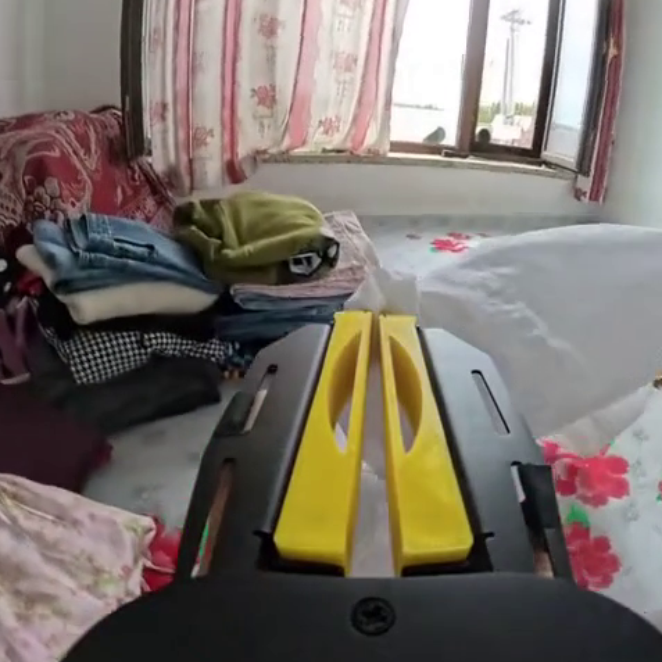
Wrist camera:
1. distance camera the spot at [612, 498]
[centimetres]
about 57.8 centimetres
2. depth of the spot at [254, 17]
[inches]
about 60.2 inches
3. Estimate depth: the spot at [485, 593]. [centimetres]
about 4.8 centimetres
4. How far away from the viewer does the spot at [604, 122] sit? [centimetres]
about 189.0 centimetres
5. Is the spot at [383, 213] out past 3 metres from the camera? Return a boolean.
false
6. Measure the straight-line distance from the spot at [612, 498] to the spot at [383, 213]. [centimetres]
about 191.4 centimetres
